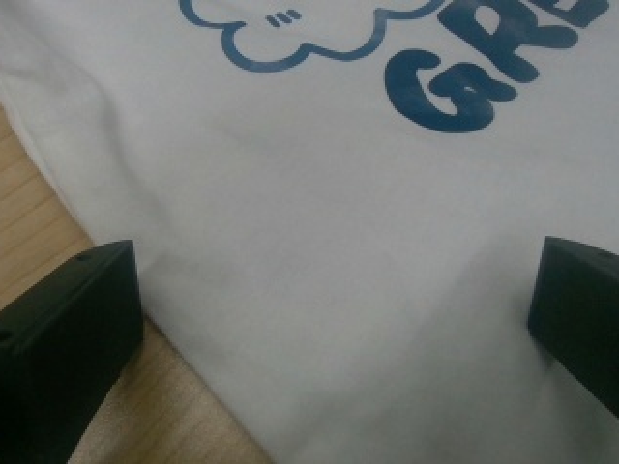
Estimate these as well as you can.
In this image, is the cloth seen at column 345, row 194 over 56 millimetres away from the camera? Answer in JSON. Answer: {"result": true}
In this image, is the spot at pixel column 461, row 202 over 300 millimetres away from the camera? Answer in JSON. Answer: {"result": false}
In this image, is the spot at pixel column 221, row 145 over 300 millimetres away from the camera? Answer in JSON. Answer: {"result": false}
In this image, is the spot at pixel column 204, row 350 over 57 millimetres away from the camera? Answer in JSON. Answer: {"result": true}
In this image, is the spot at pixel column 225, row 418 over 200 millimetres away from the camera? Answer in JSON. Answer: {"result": false}
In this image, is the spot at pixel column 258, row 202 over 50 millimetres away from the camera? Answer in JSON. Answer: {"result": true}
